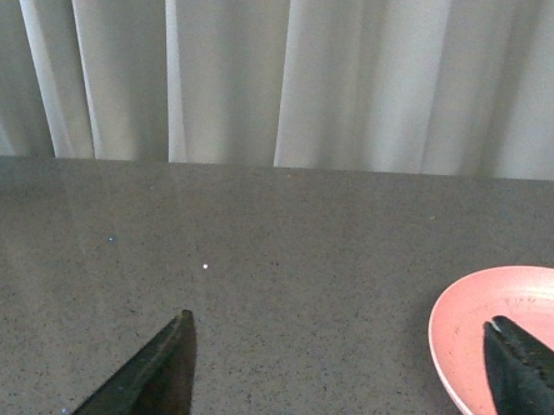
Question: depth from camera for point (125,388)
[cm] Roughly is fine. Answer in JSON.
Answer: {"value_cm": 8}

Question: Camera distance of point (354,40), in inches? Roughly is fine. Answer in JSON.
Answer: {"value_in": 25}

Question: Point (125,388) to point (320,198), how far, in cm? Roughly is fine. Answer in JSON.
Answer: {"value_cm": 59}

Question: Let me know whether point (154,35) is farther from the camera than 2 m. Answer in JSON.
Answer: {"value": false}

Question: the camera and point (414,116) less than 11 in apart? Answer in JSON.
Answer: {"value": false}

